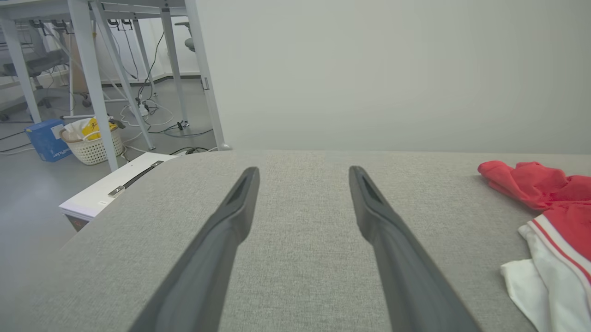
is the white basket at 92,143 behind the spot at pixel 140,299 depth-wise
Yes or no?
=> Yes.
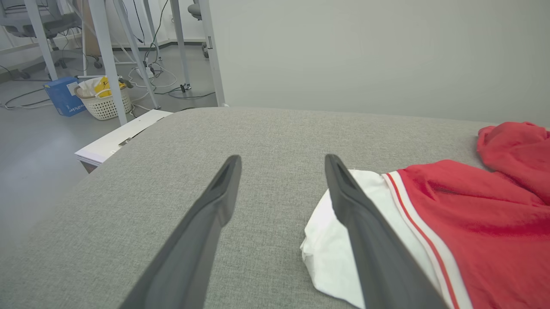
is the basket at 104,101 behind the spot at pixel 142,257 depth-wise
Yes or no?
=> Yes.
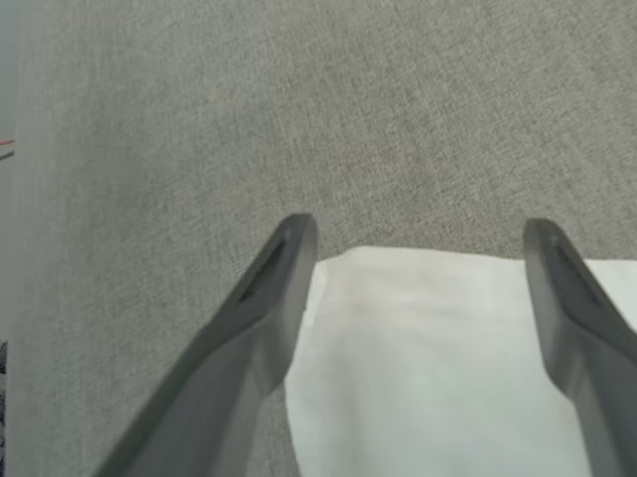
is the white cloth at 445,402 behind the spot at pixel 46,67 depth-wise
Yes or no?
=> No.
